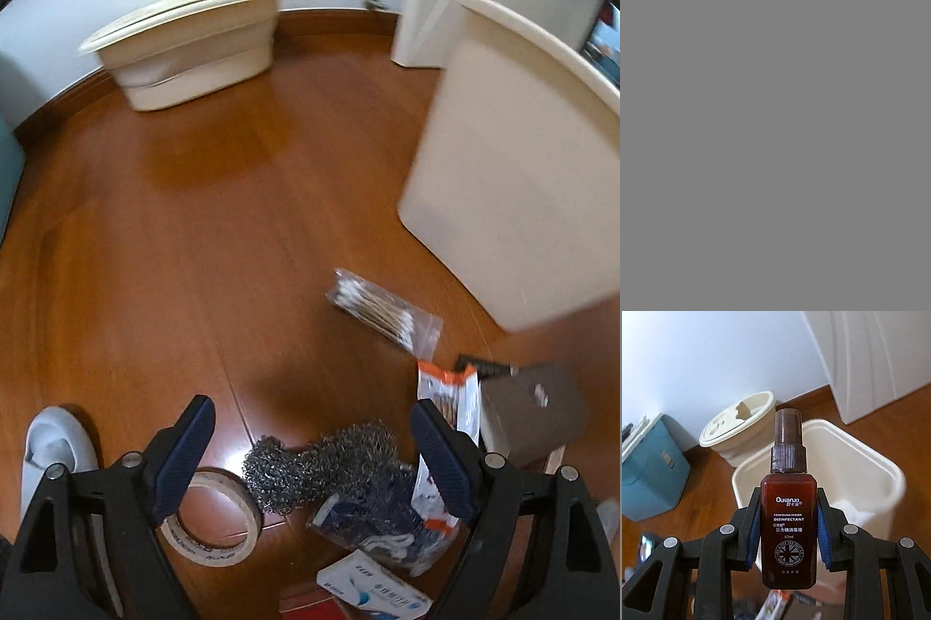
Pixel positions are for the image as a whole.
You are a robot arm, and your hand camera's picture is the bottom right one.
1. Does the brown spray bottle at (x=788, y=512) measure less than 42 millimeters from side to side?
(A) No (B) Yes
(B)
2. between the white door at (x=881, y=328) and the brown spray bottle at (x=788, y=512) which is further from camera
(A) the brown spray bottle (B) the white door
(B)
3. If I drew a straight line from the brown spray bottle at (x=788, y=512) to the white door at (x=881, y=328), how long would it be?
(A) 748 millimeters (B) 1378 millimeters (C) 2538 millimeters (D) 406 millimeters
(A)
